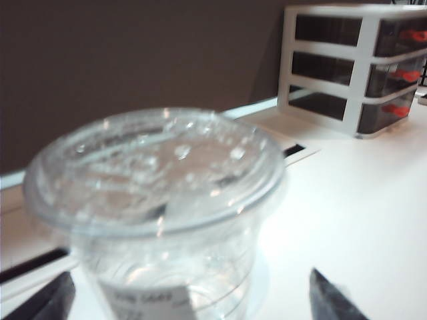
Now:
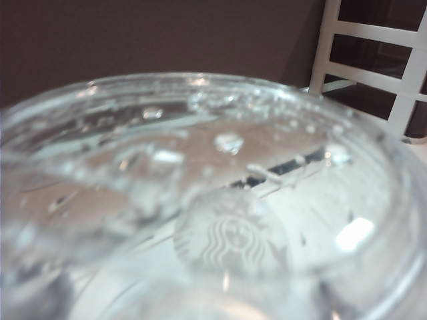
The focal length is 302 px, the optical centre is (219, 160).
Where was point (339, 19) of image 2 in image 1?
[296, 39]
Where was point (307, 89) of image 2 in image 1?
[275, 99]
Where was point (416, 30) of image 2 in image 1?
[355, 45]
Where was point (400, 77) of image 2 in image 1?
[348, 85]
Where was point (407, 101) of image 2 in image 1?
[355, 104]
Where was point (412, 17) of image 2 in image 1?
[352, 35]
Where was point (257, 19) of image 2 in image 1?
[225, 45]
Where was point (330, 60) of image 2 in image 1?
[292, 73]
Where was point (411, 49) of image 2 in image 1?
[353, 61]
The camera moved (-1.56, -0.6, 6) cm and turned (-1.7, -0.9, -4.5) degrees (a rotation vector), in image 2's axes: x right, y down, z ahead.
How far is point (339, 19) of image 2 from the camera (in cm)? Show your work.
Match in image 1: (296, 39)
Lens distortion: small
Without the rotation = (296, 39) rotated by (1.7, 0.9, 4.5) degrees = (312, 35)
Parallax in x = 312 - 339 = -27 px
Pixels from centre = 312 - 219 = 93 px
Depth = (focal length * move right - pixels from centre * move ahead) / parallax = (302 * (-1.56) - 93 * 6) / (-27) = (-471.12 - 558) / (-27) = -1029.12 / (-27) = 38.1 cm
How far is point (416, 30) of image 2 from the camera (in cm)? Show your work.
Match in image 1: (355, 45)
Lens distortion: small
Without the rotation = (355, 45) rotated by (1.7, 0.9, 4.5) degrees = (371, 45)
Parallax in x = 371 - 416 = -45 px
Pixels from centre = 371 - 219 = 152 px
Depth = (focal length * move right - pixels from centre * move ahead) / parallax = (302 * (-1.56) - 152 * 6) / (-45) = (-471.12 - 912) / (-45) = -1383.12 / (-45) = 30.7 cm
